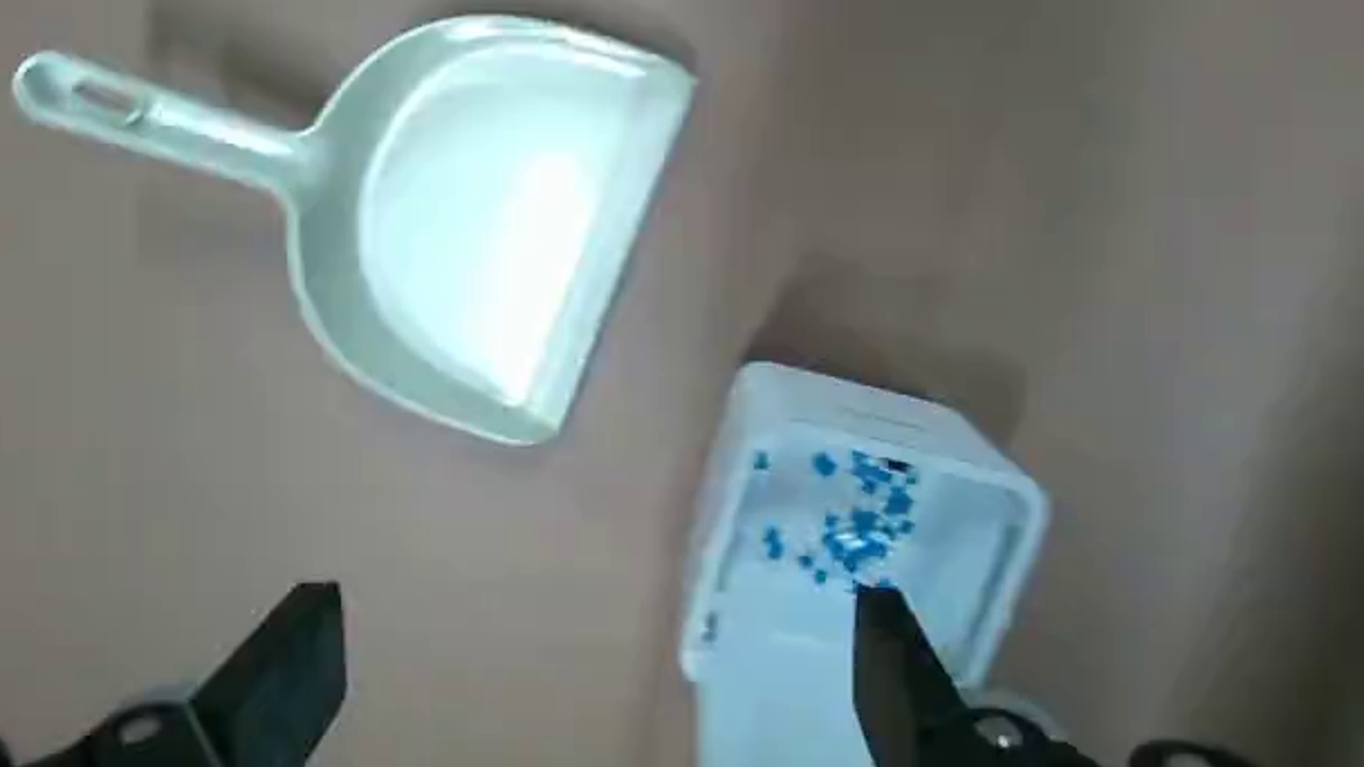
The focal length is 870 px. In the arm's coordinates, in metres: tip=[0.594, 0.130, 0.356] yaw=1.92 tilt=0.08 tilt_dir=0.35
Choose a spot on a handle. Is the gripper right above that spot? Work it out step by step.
Handle: at (70, 93)
Spot straight below the gripper: (646, 278)
Offset right in the image ~ -0.272 m
Offset up in the image ~ 0.102 m
Image right, in the arm's axes = (cos(yaw), sin(yaw)) = (cos(1.92), sin(1.92)) = (-0.342, 0.940)
Image up, in the arm's axes = (-sin(yaw), cos(yaw)) = (-0.940, -0.342)
Move = offset right * image right + offset up * image up = -0.272 * (-0.342, 0.940) + 0.102 * (-0.940, -0.342) = (-0.003, -0.291) m
Goal = tip + move = (0.594, 0.130) + (-0.003, -0.291) = (0.591, -0.161) m
Length of the move = sqrt((-0.003)**2 + (-0.291)**2) = 0.291 m
Lined up (within 0.02 m)? 0.291 >= 0.02, so no
